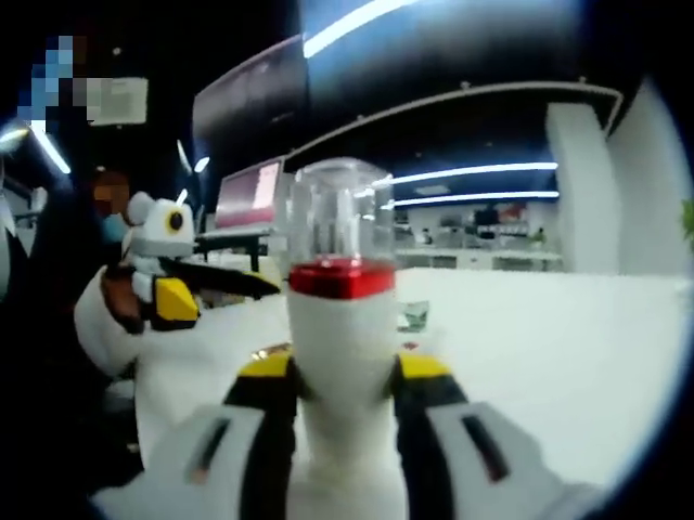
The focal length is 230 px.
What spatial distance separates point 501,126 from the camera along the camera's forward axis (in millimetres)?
2424

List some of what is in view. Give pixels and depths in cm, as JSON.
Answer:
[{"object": "bottle", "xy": [339, 324], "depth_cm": 8.2}, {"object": "small green packet", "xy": [412, 316], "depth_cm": 38.3}]

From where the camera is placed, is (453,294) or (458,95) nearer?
(453,294)

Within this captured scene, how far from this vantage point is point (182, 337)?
280mm

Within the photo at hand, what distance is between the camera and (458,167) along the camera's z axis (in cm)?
404.2

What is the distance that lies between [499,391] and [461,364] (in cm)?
6.6

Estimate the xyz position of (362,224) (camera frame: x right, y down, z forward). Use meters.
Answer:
(0.007, -0.013, 0.087)

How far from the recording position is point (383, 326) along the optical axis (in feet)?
0.293

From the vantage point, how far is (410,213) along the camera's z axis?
194.22 inches

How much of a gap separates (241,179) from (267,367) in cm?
82.9

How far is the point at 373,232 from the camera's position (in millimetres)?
89

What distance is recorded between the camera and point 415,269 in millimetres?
1068

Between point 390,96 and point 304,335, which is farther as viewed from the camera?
point 390,96

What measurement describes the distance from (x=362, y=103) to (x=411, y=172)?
7.986ft

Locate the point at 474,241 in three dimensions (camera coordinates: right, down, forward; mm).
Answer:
(2818, -357, 4383)

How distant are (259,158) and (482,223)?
487.2 centimetres

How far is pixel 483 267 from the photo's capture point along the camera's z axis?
203.3cm

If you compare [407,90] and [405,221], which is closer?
[407,90]
